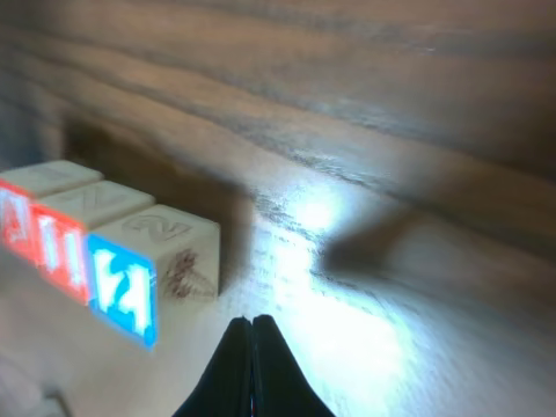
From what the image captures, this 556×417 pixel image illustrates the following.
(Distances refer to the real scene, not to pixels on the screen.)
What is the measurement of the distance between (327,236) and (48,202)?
9.4 cm

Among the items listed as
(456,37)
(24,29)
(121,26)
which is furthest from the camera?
(24,29)

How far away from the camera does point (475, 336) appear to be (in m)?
0.092

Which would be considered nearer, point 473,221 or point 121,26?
point 473,221

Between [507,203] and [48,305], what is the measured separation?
23.2 cm

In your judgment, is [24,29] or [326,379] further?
[24,29]

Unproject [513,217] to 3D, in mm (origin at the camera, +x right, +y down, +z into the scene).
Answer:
(48, 2, 81)

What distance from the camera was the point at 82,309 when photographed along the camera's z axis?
19.0cm

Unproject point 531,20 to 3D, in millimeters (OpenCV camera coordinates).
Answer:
(45, -34, 70)

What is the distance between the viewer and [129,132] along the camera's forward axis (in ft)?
0.430

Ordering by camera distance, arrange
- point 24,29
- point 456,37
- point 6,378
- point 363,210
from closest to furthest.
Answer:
1. point 456,37
2. point 363,210
3. point 24,29
4. point 6,378

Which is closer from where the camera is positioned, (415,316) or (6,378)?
(415,316)

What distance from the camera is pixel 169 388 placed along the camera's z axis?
0.169m

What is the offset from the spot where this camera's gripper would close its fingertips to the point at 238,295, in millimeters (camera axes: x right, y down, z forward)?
(-6, -4, 34)

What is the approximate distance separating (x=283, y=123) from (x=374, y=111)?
0.079 ft

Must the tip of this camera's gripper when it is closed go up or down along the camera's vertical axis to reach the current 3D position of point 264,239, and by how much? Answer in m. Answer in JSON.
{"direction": "up", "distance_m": 0.025}

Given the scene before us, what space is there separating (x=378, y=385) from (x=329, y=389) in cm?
1.7

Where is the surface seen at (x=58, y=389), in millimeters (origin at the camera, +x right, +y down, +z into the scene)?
(-150, 124, 243)

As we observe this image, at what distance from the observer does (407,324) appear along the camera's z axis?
0.100 meters

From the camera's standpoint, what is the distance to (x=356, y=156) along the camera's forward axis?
0.306ft

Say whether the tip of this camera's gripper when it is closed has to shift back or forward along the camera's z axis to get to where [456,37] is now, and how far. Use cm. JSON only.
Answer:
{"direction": "back", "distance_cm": 1.8}

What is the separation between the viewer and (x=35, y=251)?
12.9cm

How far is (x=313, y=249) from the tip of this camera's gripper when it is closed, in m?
0.032

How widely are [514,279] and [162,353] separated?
13.7cm

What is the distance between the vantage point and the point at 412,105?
84mm

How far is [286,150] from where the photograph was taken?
0.335 feet
